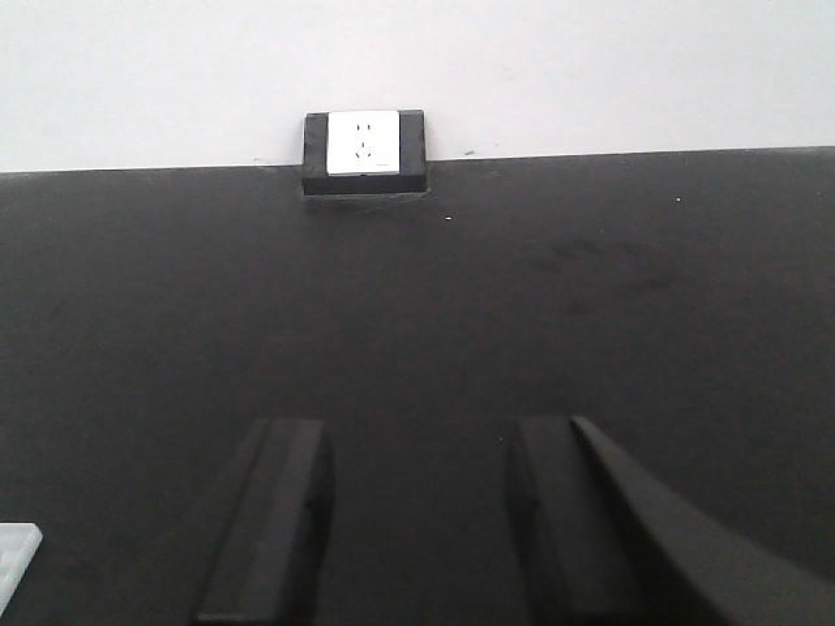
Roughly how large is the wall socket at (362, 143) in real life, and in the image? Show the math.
Physical span ~ 8.5 cm
Endpoints: (328, 143), (399, 143)
Apparent span = 399 - 328 = 71 px
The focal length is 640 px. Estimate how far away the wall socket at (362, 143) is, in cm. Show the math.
Distance = focal length * physical span / apparent span = 640 * 8.5 / 71 = 76.6 cm
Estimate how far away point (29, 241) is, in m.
0.697
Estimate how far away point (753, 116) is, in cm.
79.1
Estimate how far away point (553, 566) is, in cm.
8.5
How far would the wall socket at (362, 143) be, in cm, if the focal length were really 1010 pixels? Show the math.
Distance = focal length * physical span / apparent span = 1010 * 8.5 / 71 = 120.9 cm
